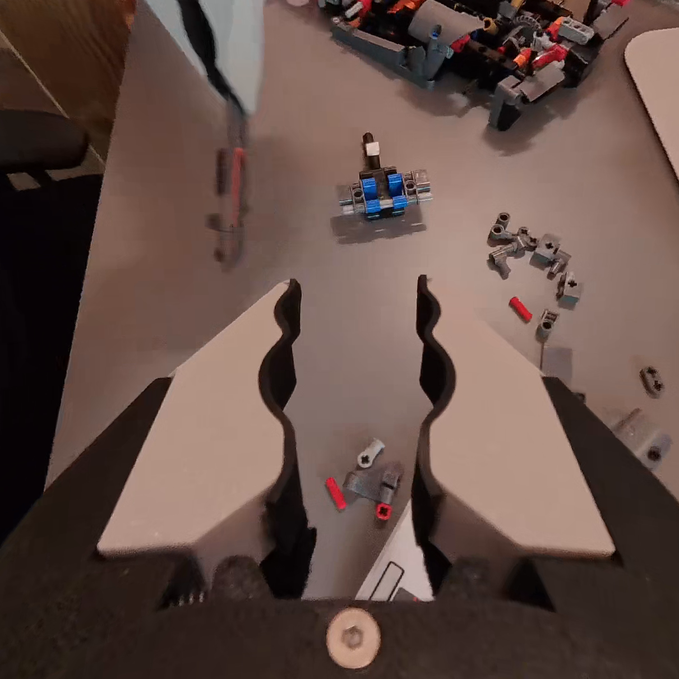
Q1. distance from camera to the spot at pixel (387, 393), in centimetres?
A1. 24.7

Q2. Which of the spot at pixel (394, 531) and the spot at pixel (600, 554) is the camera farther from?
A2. spot at pixel (394, 531)

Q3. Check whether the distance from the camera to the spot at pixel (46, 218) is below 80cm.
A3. yes

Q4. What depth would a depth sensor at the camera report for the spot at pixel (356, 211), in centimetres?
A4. 27.0

